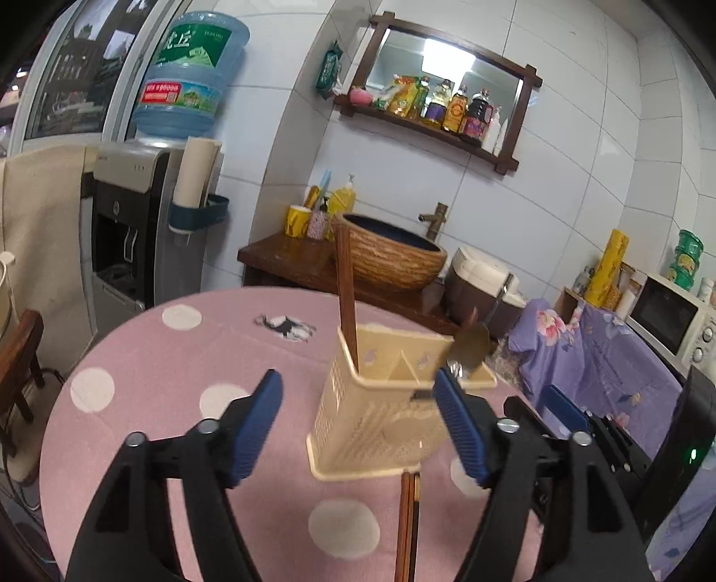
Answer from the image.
### what depth is the brown chopstick at [345, 295] at
Give it in inches.
about 8.2 inches

### The round bench at [148, 358] is how far from the camera, in inches?
about 11.0 inches

### Ranking the spot at [363, 171] and the cream utensil caddy at [384, 416] by distance from the camera, which comes out farther?
the spot at [363, 171]

### So how far away from us is the spot at [396, 161] in this picture, in inches?
about 38.7 inches

